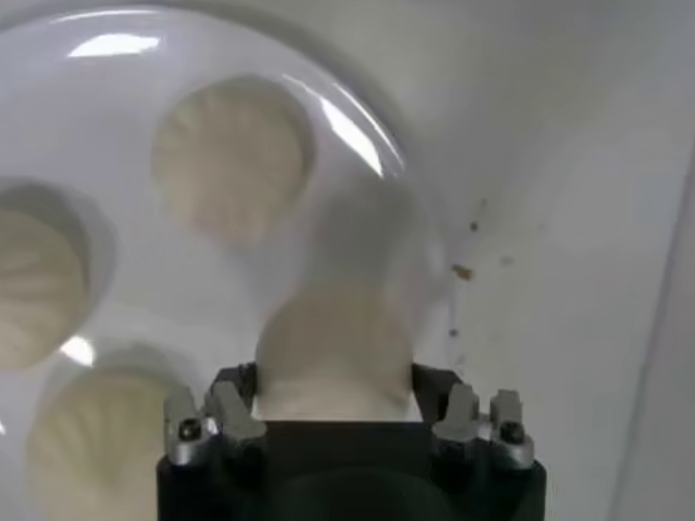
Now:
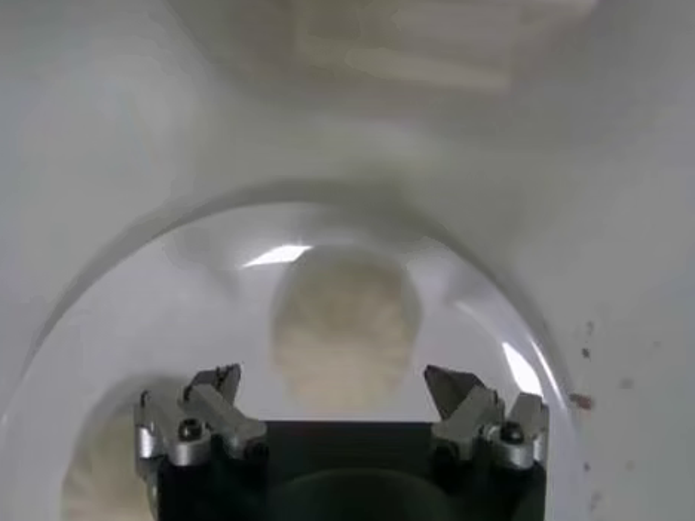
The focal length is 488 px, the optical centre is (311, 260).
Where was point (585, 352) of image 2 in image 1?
[474, 226]
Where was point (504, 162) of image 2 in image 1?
[425, 24]
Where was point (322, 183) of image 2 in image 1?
[232, 12]
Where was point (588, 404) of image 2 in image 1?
[468, 275]
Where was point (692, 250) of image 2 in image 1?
[591, 144]
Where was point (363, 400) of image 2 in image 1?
[247, 241]
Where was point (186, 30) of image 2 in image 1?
out of view
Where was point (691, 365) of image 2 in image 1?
[568, 253]
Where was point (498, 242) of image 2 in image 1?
[406, 105]
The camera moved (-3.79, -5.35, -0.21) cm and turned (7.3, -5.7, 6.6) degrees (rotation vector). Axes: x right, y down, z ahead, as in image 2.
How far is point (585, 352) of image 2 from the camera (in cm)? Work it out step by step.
Match in image 1: (474, 226)
Lens distortion: small
With the camera's turn undone = (474, 226) rotated by (-7.3, 5.7, -6.6) degrees = (528, 266)
Shift in y = 266 - 352 = -86 px
Pixels from centre = 266 - 260 = 6 px
Depth = (focal length * move down - pixels from centre * move ahead) / shift = (488 * (-5.35) - 6 * (-0.21)) / (-86) = (-2610.8 - (-1.26)) / (-86) = -2609.54 / (-86) = 30.3 cm
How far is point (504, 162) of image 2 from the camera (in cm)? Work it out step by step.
Match in image 1: (425, 24)
Lens distortion: small
With the camera's turn undone = (425, 24) rotated by (-7.3, 5.7, -6.6) degrees = (446, 78)
Shift in y = 78 - 162 = -84 px
Pixels from centre = 78 - 260 = -182 px
Depth = (focal length * move down - pixels from centre * move ahead) / shift = (488 * (-5.35) - (-182) * (-0.21)) / (-84) = (-2610.8 - 38.22) / (-84) = -2649.02 / (-84) = 31.5 cm
